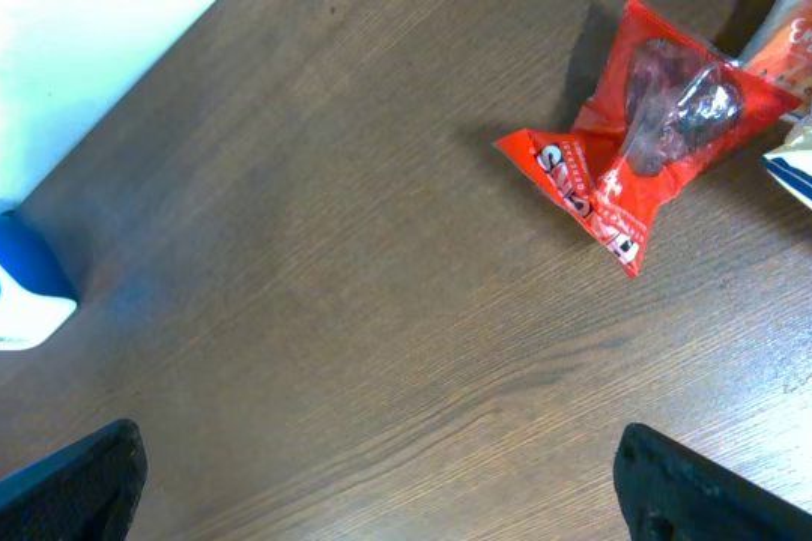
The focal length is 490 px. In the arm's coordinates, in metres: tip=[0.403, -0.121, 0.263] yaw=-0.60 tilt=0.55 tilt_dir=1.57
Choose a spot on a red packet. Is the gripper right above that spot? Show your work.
Red packet: at (639, 128)
Spot straight below the gripper: (503, 325)
Gap right in the image ≈ 0.082 m
Gap up in the image ≈ 0.124 m
Image right, in the arm's axes = (cos(yaw), sin(yaw)) = (cos(-0.60), sin(-0.60)) = (0.825, -0.565)
Image up, in the arm's axes = (-sin(yaw), cos(yaw)) = (0.565, 0.825)
Move = gap right × image right + gap up × image up = 0.082 × (0.825, -0.565) + 0.124 × (0.565, 0.825) = (0.138, 0.056) m
New position = tip + move = (0.403, -0.121) + (0.138, 0.056) = (0.541, -0.065) m
Distance to move = √(0.138² + 0.056²) = 0.149 m
Lined up (within 0.02 m)? 0.149 ≥ 0.02, so no
